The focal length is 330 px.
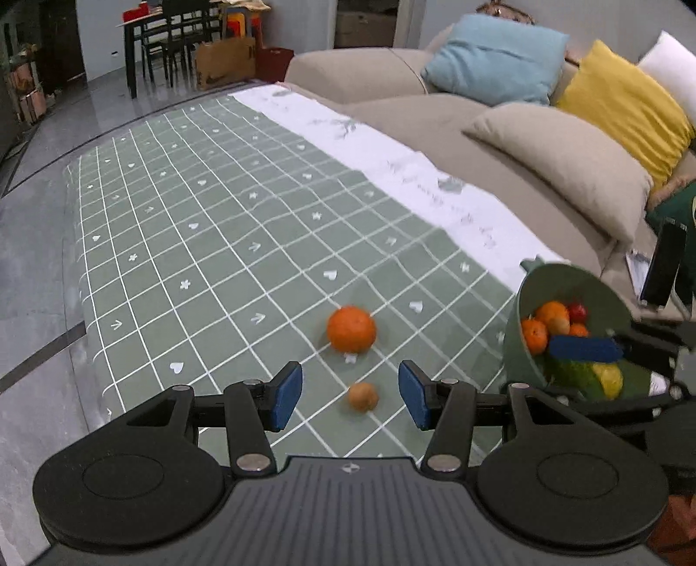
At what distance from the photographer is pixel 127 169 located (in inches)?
19.66

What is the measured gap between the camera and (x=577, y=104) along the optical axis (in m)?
0.676

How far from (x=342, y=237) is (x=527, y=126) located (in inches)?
20.35

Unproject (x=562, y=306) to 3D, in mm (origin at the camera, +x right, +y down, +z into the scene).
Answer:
(251, 19, 324)

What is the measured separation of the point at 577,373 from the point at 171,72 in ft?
10.404

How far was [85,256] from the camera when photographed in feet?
1.179

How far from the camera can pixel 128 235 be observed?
392 mm

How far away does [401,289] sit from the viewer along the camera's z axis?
37.0 centimetres

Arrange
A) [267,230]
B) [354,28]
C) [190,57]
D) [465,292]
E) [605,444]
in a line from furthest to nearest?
[354,28] → [190,57] → [267,230] → [465,292] → [605,444]

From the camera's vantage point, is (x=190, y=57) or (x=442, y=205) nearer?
(x=442, y=205)

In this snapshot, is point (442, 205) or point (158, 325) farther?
point (442, 205)

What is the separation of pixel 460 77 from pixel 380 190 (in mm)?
709

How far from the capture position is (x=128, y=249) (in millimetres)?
375

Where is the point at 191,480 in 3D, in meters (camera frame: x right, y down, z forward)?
(-0.031, 0.037, 0.050)

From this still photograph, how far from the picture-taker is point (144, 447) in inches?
2.24

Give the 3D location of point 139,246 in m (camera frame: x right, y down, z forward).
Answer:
(-0.293, -0.062, 0.381)

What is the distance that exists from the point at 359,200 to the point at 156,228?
0.304 m

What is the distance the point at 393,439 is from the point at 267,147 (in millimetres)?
527

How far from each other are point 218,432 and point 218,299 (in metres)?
0.147

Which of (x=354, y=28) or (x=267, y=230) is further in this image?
(x=354, y=28)

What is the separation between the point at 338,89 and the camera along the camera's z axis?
0.774 m

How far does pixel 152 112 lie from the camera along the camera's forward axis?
1.737 m

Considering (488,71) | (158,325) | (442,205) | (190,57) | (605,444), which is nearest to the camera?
(605,444)
